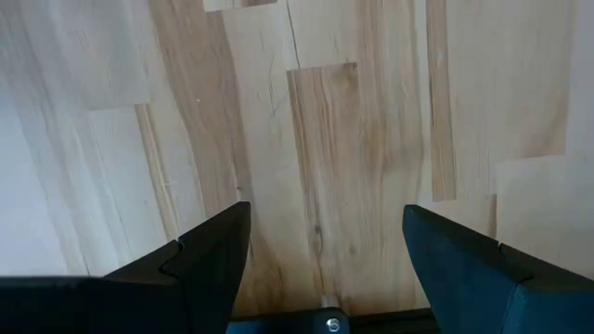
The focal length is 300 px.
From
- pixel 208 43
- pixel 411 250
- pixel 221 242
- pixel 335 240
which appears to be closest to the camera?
pixel 221 242

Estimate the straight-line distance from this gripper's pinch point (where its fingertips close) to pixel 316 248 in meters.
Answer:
0.113

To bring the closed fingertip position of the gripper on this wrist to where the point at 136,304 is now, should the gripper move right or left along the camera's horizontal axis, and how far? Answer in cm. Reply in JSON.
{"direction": "left", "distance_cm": 3.5}

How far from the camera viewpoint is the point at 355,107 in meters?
0.194

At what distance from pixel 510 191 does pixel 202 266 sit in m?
0.220

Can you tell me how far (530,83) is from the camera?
0.627ft

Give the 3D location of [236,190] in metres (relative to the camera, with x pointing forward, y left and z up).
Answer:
(0.207, 0.043, -0.014)

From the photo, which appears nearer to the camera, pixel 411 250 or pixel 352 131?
pixel 411 250

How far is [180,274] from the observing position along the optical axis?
0.200 feet

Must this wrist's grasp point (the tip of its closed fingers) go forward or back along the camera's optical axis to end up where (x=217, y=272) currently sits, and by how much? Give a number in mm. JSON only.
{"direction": "back", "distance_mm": 34}

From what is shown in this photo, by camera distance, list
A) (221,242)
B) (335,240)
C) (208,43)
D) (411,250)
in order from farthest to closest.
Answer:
(335,240), (208,43), (411,250), (221,242)

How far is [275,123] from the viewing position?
0.197 m

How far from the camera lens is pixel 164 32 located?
0.184 metres

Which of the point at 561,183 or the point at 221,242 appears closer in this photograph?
the point at 221,242

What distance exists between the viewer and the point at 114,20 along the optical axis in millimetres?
182

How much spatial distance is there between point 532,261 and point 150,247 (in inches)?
8.73

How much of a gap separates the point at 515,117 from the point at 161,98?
0.759 feet

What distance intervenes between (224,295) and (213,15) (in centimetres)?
16.6

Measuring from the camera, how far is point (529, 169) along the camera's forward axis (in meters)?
0.204

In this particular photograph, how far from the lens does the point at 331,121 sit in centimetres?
19.6

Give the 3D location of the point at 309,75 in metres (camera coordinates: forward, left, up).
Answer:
(0.190, -0.007, 0.059)

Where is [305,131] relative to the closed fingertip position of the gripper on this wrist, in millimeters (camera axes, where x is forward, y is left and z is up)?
(88, 6, 44)

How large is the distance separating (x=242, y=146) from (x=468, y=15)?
0.163m

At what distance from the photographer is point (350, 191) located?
20.7 cm

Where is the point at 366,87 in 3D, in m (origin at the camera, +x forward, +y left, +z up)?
(0.192, -0.043, 0.052)

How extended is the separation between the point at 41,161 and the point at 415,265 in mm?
240
